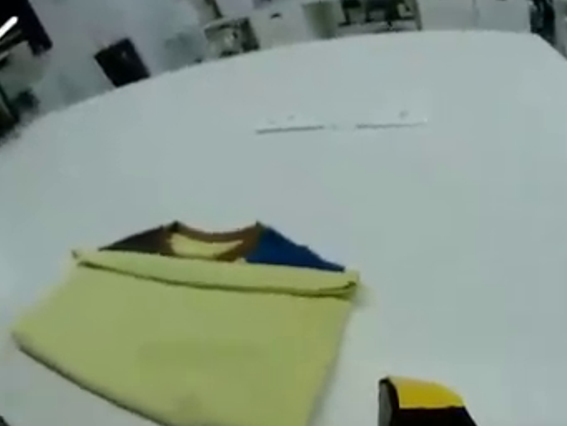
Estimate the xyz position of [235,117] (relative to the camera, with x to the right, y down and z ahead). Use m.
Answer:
(-0.092, -0.196, 0.701)

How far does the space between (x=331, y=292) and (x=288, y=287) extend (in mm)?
41

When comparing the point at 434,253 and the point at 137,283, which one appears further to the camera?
the point at 137,283

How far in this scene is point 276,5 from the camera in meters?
2.15

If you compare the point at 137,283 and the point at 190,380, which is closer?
the point at 190,380

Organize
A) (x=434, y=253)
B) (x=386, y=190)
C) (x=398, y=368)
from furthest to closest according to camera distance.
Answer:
1. (x=386, y=190)
2. (x=434, y=253)
3. (x=398, y=368)

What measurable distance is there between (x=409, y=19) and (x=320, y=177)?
4.57 metres

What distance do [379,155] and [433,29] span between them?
6.653 ft

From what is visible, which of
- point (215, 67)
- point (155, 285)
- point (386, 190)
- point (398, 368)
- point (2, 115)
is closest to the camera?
point (398, 368)

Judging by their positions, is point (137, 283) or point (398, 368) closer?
point (398, 368)

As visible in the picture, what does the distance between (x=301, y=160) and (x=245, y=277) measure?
0.22 m

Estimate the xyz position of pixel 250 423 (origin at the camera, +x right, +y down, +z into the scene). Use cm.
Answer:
(-1.5, 14.6, 21.6)

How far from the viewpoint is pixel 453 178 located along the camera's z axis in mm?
396

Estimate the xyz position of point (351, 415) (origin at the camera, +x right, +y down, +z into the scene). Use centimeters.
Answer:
(5.8, 14.1, 22.3)

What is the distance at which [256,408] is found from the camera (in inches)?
8.95

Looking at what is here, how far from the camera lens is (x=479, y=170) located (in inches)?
15.54

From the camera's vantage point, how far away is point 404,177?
421 millimetres

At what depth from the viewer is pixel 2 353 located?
31.8cm

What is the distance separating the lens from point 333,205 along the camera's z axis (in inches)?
16.19

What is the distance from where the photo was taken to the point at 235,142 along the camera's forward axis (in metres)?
0.60

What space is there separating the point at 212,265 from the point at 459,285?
0.25 meters

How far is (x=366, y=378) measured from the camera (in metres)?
0.24

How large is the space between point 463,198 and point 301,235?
194 mm
